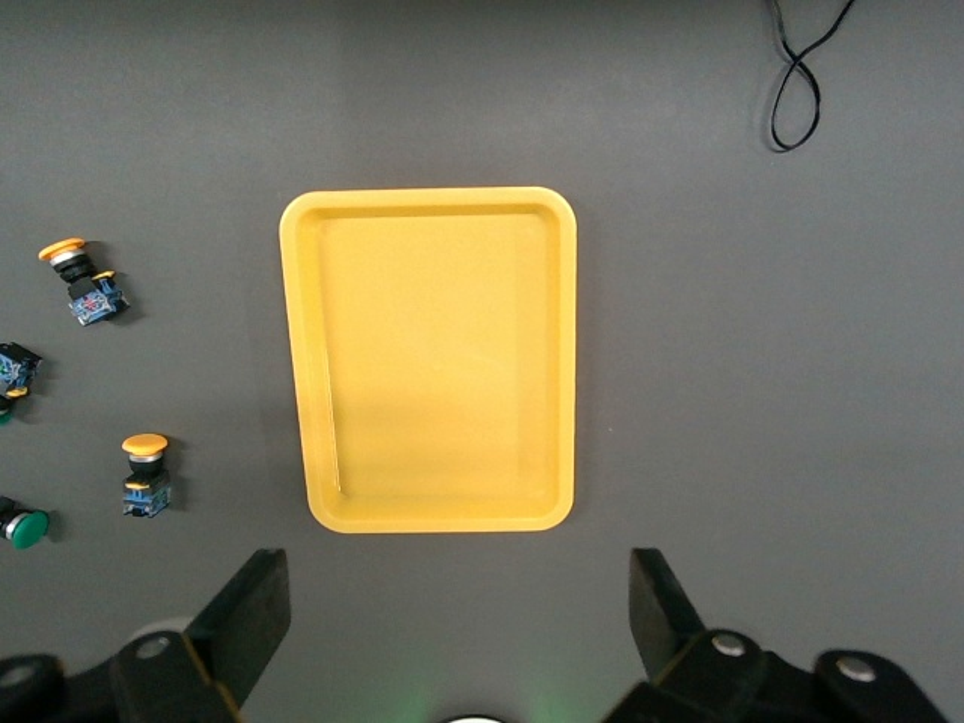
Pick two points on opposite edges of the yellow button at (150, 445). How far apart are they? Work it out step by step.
Real span: about 4.2 cm
Endpoints: (122, 445), (166, 445)
Span in pixels = 166 - 122 = 44 px
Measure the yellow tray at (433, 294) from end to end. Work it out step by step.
Real span: about 33.1 cm
Endpoints: (427, 190), (431, 531)
Span in pixels = sqrt((431 - 427)^2 + (531 - 190)^2) = 341 px
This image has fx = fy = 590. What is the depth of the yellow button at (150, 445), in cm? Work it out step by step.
Depth = focal length * real span / span in pixels = 590 * 4.2 / 44 = 56.3 cm
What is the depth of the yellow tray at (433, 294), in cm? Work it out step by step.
Depth = focal length * real span / span in pixels = 590 * 33.1 / 341 = 57.3 cm
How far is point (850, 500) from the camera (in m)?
0.602
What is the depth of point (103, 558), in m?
0.638
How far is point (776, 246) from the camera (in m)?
0.542
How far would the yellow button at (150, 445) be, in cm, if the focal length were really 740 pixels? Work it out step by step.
Depth = focal length * real span / span in pixels = 740 * 4.2 / 44 = 70.6 cm
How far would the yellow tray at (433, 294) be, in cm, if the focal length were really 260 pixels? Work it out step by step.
Depth = focal length * real span / span in pixels = 260 * 33.1 / 341 = 25.2 cm
